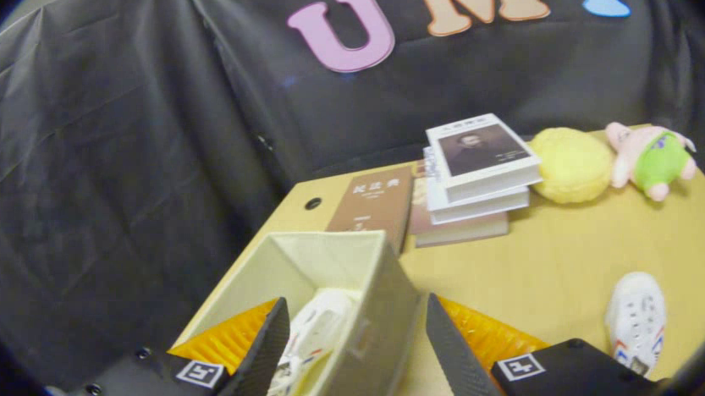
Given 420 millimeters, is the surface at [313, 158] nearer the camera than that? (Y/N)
N
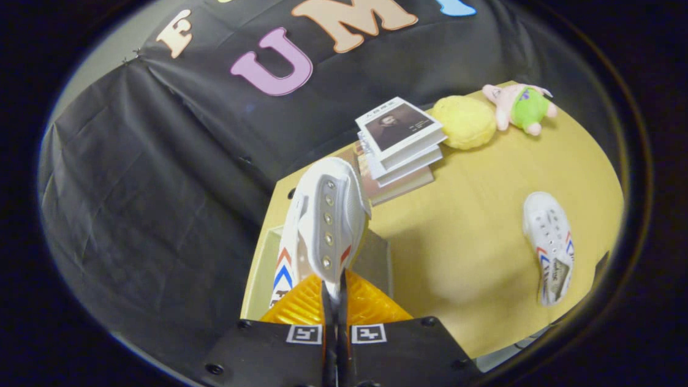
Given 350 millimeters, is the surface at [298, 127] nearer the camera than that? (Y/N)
N
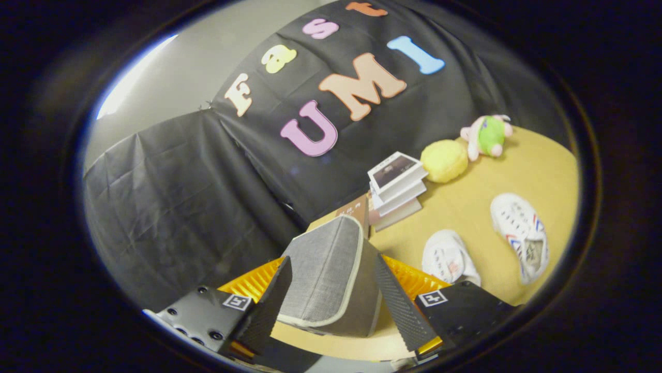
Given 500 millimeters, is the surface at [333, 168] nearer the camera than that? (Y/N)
N
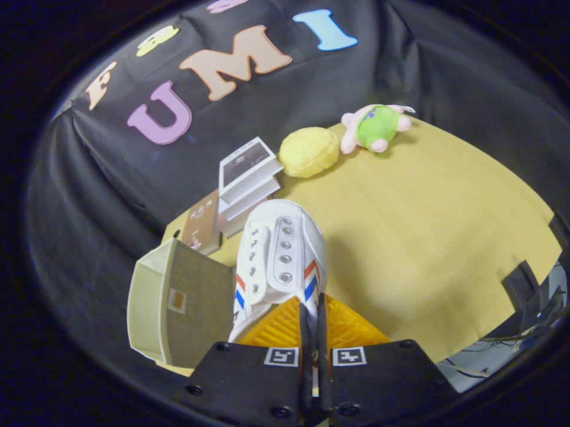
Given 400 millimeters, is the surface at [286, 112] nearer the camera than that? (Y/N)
N
